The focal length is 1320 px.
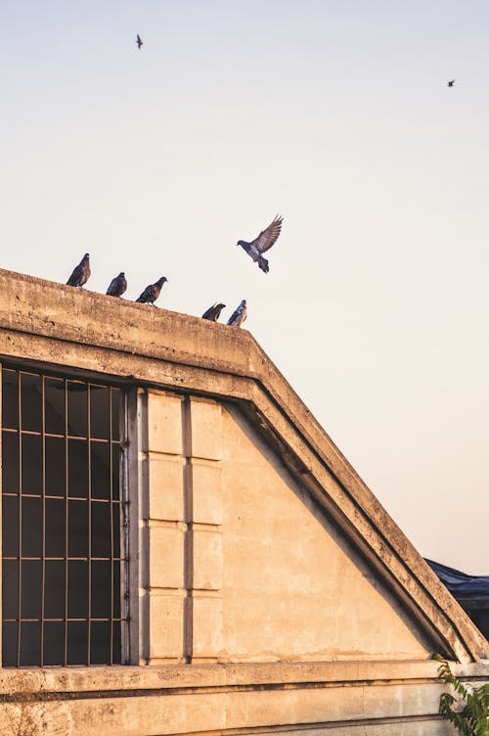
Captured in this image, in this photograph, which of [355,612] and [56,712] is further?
[355,612]

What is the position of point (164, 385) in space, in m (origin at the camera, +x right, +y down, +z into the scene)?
(-0.73, 0.16, 11.98)

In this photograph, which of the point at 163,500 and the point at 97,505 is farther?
the point at 97,505

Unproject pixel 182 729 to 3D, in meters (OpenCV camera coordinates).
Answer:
(-0.54, 3.13, 11.41)

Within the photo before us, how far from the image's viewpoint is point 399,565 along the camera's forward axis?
545 inches

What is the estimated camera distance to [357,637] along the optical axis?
44.2 ft

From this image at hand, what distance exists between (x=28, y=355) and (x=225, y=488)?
2.61m

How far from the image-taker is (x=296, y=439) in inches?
515

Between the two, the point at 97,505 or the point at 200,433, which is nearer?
the point at 200,433

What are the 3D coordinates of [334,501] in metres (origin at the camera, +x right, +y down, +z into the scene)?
(0.92, 1.36, 13.36)

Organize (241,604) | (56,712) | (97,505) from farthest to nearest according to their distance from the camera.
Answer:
(97,505)
(241,604)
(56,712)

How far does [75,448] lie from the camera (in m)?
15.7

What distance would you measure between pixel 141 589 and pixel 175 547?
520mm

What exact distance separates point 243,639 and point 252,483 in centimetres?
149

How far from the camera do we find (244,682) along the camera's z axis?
39.4ft

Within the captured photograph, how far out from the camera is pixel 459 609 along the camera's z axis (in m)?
14.4

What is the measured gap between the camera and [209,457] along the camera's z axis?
12320 millimetres

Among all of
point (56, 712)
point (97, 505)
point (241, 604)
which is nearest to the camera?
point (56, 712)

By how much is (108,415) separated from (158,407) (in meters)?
1.01

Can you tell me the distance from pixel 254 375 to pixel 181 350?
0.97 metres

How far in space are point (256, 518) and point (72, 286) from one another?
9.58ft

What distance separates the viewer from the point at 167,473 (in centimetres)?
1198

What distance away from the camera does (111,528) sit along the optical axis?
1173 cm
